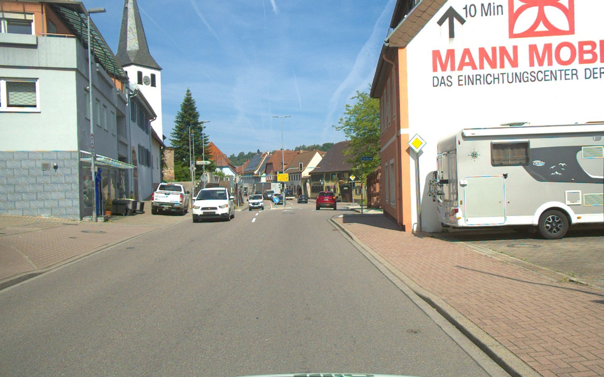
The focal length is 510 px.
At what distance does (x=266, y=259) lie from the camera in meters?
10.9

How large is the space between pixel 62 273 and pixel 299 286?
5164 millimetres

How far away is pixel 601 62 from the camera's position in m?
15.8

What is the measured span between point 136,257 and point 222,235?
4911 millimetres

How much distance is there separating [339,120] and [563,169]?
30.0 meters

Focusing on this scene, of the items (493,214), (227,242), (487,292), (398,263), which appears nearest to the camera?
(487,292)

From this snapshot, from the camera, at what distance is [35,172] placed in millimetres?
19842

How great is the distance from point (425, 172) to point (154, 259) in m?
8.96

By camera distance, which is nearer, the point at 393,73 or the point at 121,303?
the point at 121,303

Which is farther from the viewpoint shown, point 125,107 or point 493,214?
point 125,107

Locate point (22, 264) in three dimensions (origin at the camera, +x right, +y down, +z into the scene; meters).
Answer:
(-6.02, 1.61, 10.76)

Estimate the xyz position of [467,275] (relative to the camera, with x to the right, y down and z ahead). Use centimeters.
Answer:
(262, 140, 828)

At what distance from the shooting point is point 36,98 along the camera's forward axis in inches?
799

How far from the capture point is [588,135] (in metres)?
13.2

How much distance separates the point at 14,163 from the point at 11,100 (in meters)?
2.42

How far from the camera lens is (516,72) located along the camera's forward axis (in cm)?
1611

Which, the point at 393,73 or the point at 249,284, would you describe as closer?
the point at 249,284

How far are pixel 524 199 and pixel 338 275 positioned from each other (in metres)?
6.80

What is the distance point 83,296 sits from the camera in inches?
301

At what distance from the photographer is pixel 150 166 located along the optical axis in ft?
147

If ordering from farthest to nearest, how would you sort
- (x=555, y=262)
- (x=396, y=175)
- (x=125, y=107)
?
(x=125, y=107)
(x=396, y=175)
(x=555, y=262)

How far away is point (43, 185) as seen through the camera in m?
19.9

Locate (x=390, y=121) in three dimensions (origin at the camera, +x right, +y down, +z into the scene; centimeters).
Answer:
(333, -241, 2013)
